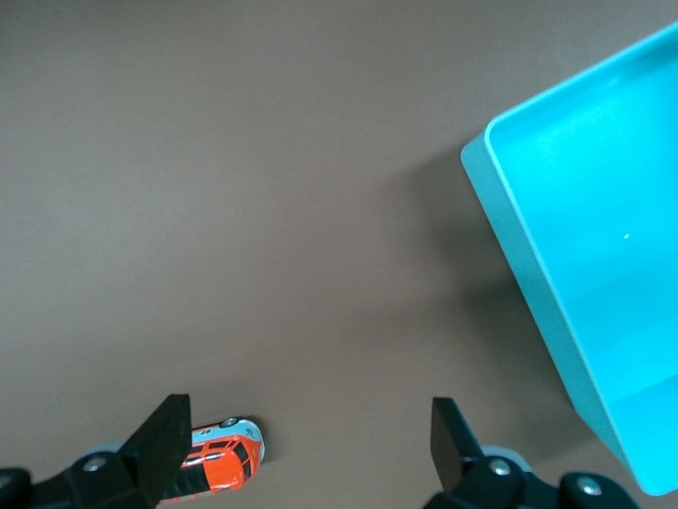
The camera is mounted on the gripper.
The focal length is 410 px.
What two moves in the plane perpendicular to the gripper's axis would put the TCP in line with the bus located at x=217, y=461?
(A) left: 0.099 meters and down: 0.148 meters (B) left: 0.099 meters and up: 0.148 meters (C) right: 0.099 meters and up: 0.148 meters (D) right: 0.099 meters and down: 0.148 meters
(A)
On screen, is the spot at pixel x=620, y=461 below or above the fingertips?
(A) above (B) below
(B)
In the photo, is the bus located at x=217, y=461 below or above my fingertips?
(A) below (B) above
(A)
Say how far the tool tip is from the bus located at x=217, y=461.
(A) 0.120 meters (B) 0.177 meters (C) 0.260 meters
(C)
